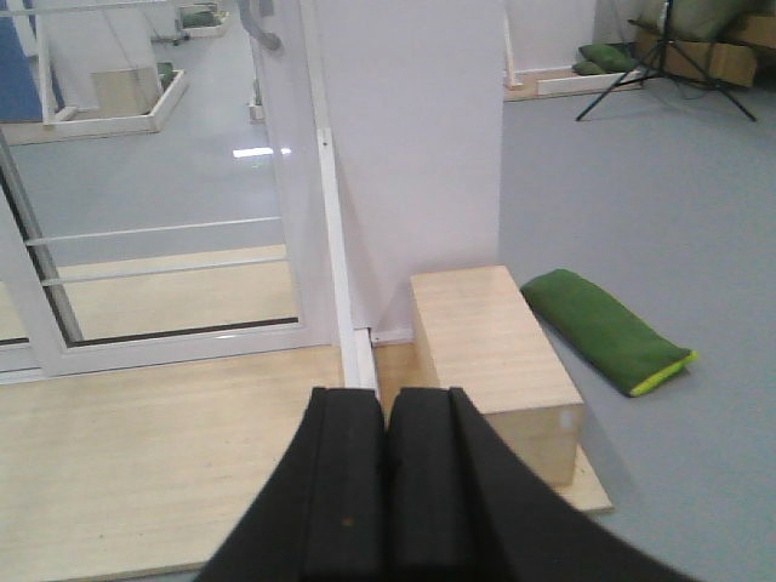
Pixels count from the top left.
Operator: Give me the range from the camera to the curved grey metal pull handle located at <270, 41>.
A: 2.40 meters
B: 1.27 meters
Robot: B
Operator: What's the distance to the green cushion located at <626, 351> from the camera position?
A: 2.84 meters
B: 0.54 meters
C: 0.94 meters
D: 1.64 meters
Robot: D
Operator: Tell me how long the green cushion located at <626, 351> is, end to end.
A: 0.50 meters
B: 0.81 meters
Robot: A
